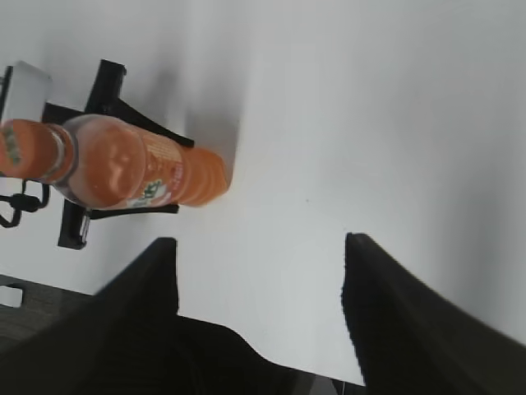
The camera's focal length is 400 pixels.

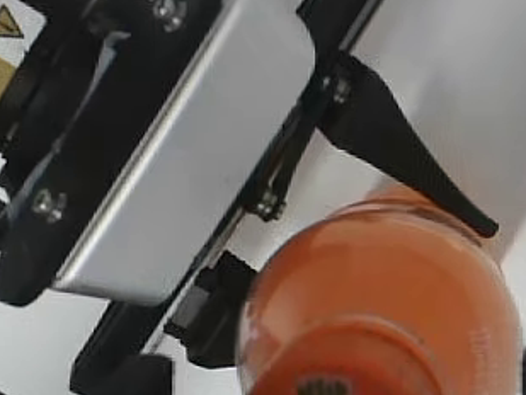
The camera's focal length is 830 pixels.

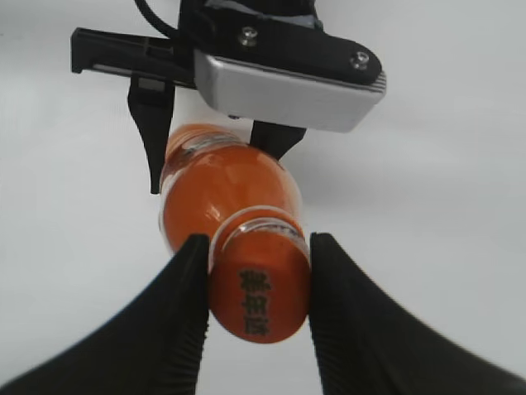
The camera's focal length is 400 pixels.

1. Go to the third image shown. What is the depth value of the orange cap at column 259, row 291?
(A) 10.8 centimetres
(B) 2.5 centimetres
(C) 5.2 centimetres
(A) 10.8 centimetres
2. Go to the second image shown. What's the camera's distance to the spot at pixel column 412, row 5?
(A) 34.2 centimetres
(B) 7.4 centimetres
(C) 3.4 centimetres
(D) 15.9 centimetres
(A) 34.2 centimetres
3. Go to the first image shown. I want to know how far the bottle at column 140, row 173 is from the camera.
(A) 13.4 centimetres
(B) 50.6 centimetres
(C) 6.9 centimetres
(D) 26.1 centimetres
(D) 26.1 centimetres
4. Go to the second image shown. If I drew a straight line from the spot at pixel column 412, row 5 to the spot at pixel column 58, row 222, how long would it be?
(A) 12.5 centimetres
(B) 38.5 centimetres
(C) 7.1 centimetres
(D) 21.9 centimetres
(D) 21.9 centimetres
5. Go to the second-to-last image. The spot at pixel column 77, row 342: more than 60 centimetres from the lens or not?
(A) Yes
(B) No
(B) No
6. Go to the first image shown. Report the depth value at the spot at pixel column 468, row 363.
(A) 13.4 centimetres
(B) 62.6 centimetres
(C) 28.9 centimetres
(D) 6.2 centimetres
(D) 6.2 centimetres
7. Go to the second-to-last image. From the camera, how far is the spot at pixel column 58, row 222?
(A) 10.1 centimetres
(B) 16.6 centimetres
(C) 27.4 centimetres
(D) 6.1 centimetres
(B) 16.6 centimetres
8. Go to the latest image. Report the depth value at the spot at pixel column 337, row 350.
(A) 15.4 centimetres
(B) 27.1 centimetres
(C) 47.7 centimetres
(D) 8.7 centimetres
(D) 8.7 centimetres
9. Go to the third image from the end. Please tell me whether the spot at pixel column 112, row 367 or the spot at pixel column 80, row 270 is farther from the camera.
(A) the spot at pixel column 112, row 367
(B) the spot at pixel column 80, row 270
(B) the spot at pixel column 80, row 270
